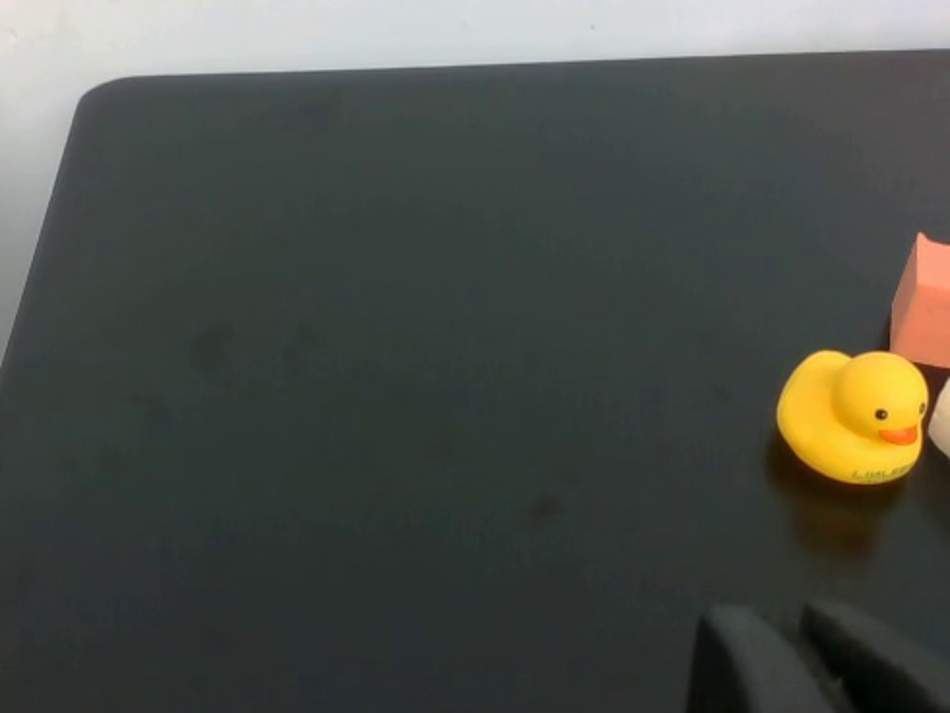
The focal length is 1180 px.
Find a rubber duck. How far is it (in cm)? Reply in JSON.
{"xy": [854, 417], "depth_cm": 42.1}
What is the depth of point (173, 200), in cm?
58.8
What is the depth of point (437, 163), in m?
0.613
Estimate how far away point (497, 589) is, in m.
0.397
